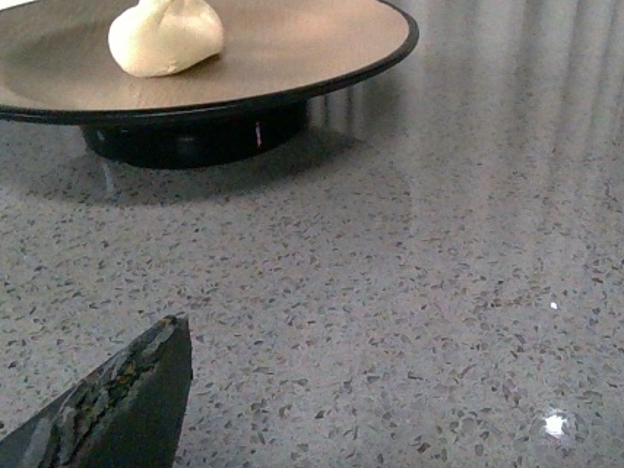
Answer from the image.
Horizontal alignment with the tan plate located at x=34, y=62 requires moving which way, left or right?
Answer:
left
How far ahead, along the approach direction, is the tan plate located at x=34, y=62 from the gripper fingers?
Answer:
20.2 cm
